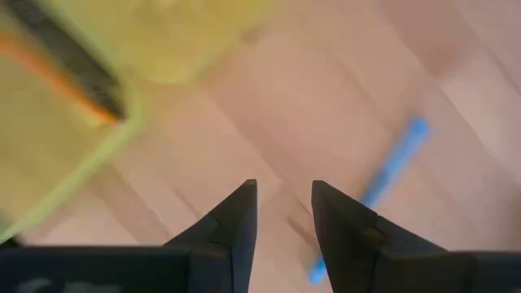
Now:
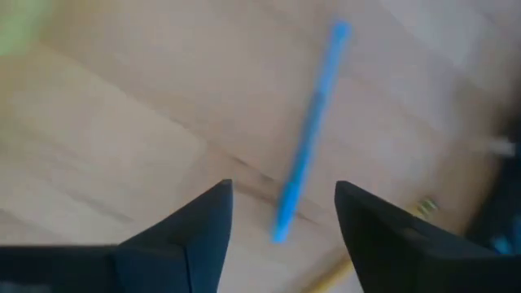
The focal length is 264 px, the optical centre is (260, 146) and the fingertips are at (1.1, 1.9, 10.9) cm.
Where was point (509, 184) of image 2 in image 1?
out of view
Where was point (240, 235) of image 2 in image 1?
[285, 268]
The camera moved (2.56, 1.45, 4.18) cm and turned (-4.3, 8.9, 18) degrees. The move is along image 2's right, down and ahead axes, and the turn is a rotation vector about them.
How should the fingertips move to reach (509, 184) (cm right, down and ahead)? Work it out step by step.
Match in image 1: out of view, so can't triangulate
Depth ~ 20.2 cm
Right of the camera ~ 19.4 cm
Down from the camera ~ 2.9 cm
Offset = (right, down, depth) - fingertips = (19.4, 2.9, 20.2) - (1.1, 1.9, 10.9) = (18.3, 1.0, 9.3) cm
If I closed now, would that point be between the fingertips? no
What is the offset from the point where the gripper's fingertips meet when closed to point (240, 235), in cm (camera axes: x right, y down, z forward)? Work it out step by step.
Match in image 1: (285, 268)
Lens distortion: small
Corrected for the turn = (285, 268) rotated by (4.3, -8.9, -18) degrees = (276, 237)
Disparity in x = 276 - 240 = 36 px
Pixels from centre = 276 - 260 = 16 px
Depth = (focal length * move right - pixels from centre * move ahead) / disparity = (264 * 2.56 - 16 * 4.18) / 36 = (675.84 - 66.88) / 36 = 608.96 / 36 = 16.9 cm
Right of the camera = (x - centre x) * depth / focal length = (240 - 260) * 16.9 / 264 = -1.3 cm
Down from the camera = (y - centre y) * depth / focal length = (235 - 146) * 16.9 / 264 = 5.7 cm
Offset = (right, down, depth) - fingertips = (-1.3, 5.7, 16.9) - (1.1, 1.9, 10.9) = (-2.4, 3.8, 6.0) cm
If I closed now, would that point be between the fingertips? no
